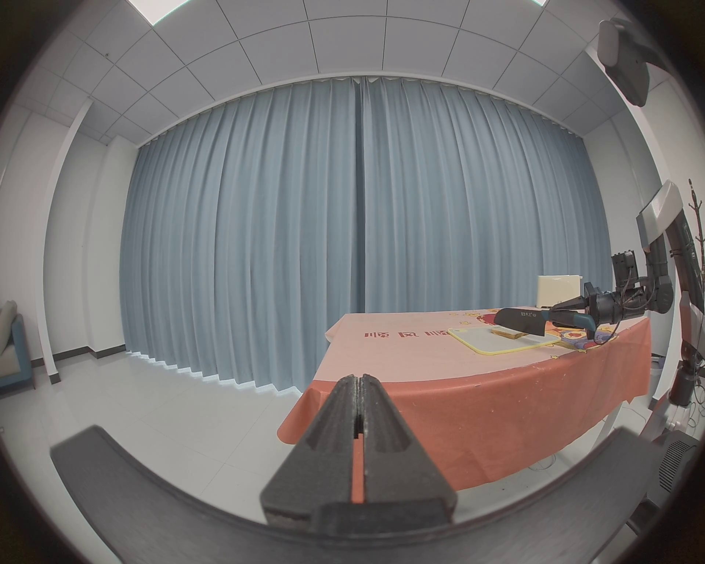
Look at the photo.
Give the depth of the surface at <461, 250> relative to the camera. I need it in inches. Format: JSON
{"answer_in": 50.7}
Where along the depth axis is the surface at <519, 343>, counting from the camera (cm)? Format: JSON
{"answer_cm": 33.6}
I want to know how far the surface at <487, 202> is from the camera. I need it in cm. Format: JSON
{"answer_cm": 126.3}
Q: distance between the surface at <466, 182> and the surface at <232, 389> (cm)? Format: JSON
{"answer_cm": 255.0}
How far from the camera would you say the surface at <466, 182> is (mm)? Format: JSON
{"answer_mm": 1262}
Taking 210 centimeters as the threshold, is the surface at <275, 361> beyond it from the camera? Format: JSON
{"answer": false}
